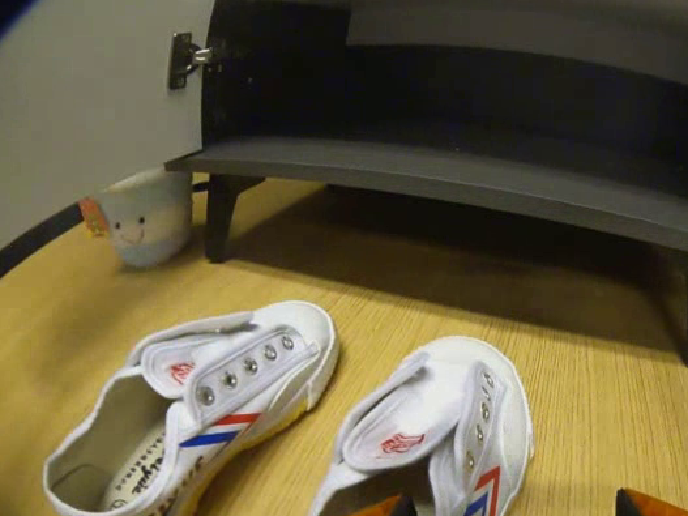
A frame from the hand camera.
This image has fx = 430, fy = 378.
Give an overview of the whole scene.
Two canvas sneakers with red and blue stripes rest on a light wood-grain surface. Behind them is a low, dark cabinet that looks empty inside, with a pale door open at the left. A small container with a smiling face stands near the cabinet's leg, and orange and black gripper tips show at the bottom edge.
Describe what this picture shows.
A pair of canvas shoes without laces sits on a wood-look surface in front of an open, dark cabinet on short legs.
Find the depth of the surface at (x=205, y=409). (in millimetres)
It's 181 mm away.
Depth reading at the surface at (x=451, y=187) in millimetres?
278 mm from the camera.
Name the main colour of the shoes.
White
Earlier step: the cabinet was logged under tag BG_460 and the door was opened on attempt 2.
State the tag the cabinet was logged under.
BG_460
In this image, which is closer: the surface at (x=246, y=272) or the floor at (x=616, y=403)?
It looks like the floor at (x=616, y=403) is nearer.
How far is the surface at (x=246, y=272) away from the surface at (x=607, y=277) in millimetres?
approx 366 mm
